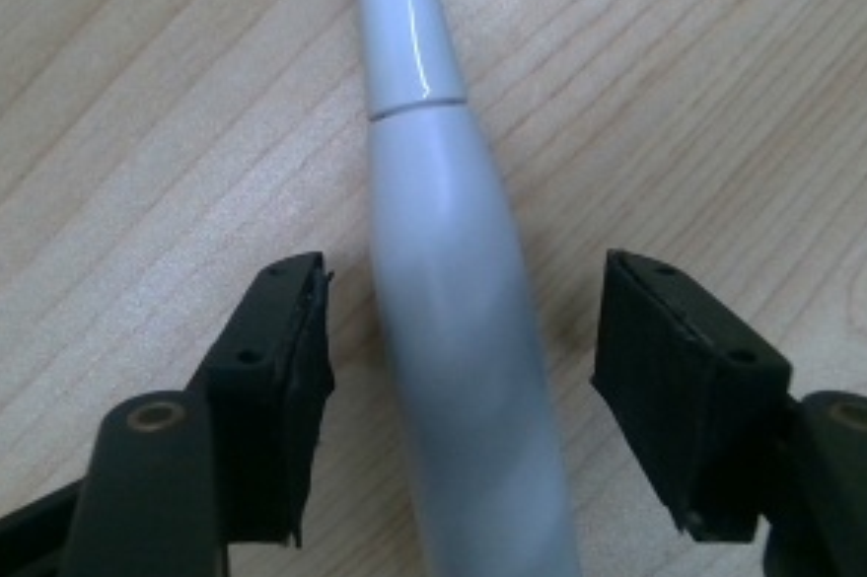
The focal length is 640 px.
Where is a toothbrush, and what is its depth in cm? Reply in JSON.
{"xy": [451, 282], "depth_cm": 8.5}
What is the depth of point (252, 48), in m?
0.11
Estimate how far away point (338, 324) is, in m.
0.12
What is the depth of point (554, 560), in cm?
8.7
